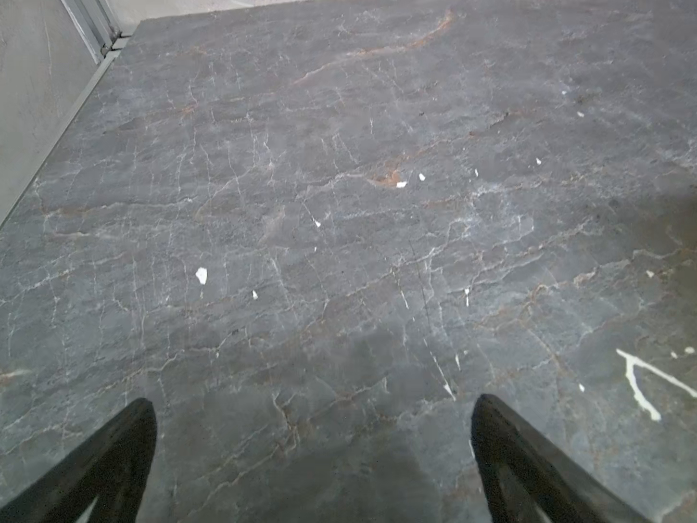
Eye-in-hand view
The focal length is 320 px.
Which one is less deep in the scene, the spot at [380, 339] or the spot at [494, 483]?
the spot at [494, 483]
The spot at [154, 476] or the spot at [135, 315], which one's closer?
the spot at [154, 476]
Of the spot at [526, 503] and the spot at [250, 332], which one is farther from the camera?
the spot at [250, 332]
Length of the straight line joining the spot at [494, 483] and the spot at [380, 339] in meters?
~0.071 m
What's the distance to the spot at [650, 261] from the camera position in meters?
~0.177 m
